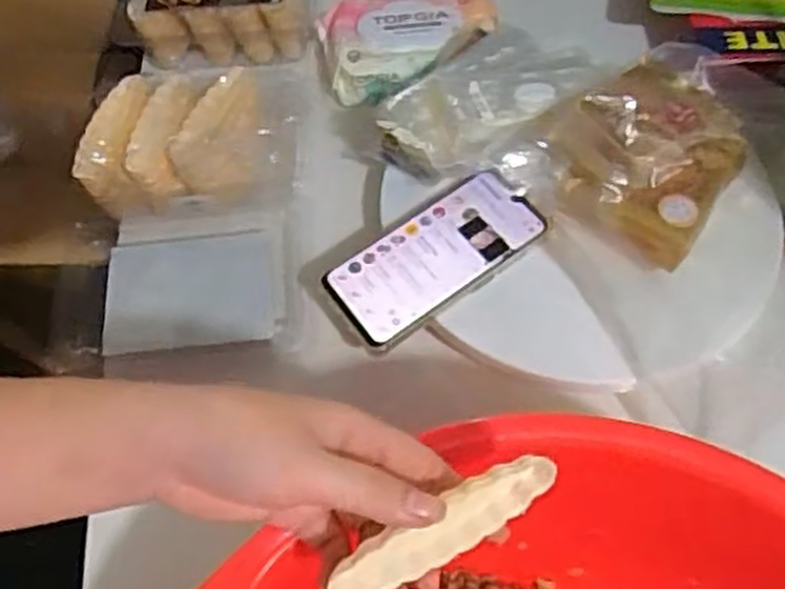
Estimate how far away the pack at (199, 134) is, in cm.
71.2
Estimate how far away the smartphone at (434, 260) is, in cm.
62.5
